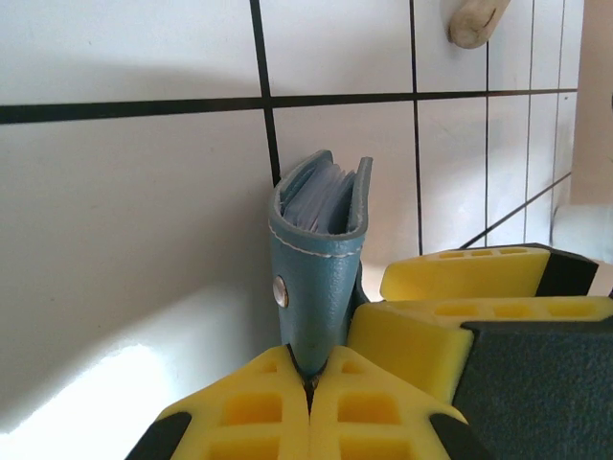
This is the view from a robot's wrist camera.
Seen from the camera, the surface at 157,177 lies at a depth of 4.1 inches.
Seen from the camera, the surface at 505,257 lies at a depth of 5.8 inches.
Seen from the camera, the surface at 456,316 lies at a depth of 3.5 inches.
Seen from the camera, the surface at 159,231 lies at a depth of 4.2 inches.
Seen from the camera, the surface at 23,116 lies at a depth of 3.2 inches.
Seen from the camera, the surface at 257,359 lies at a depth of 3.3 inches.
